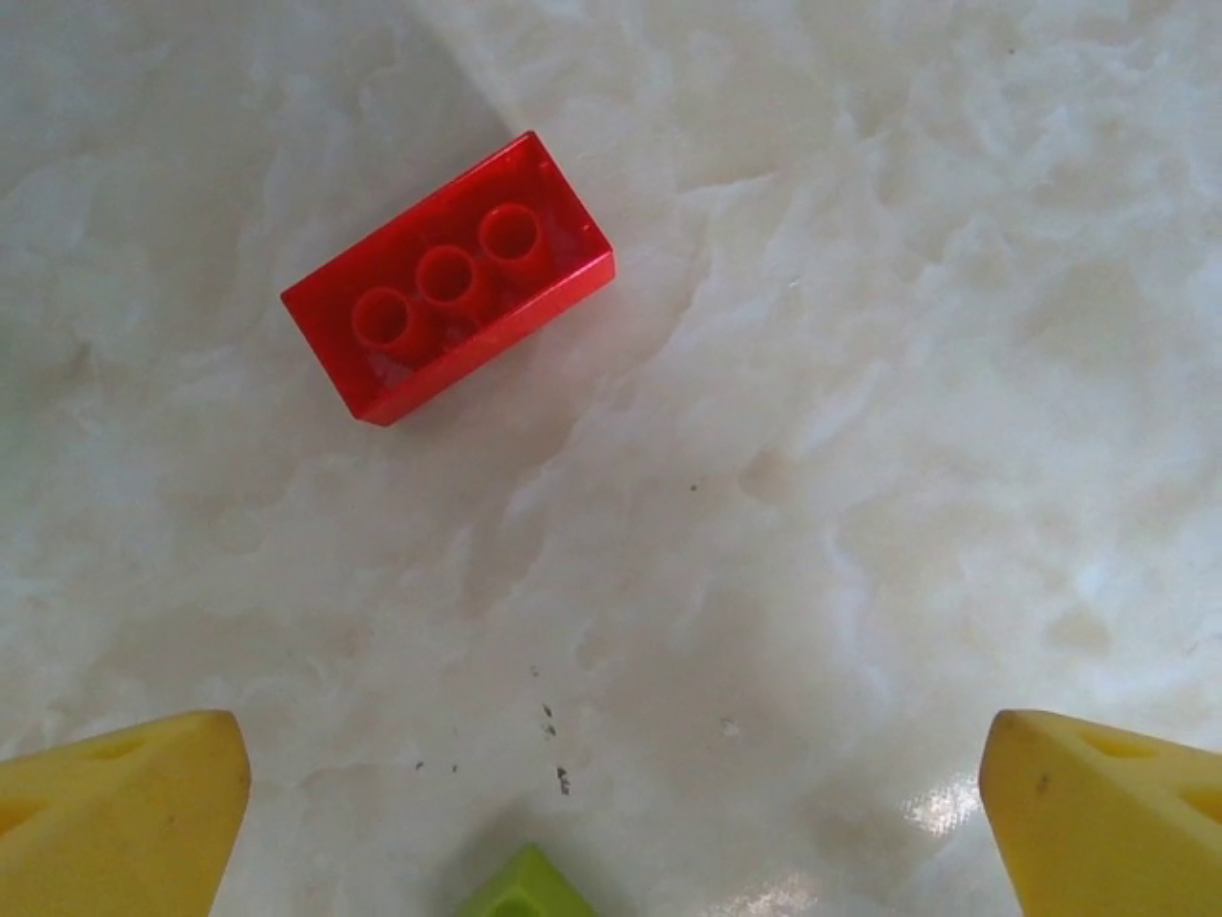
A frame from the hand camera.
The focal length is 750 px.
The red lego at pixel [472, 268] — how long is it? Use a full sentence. In the real world, the longest dimension of the red lego at pixel [472, 268] is about 6.3 cm.
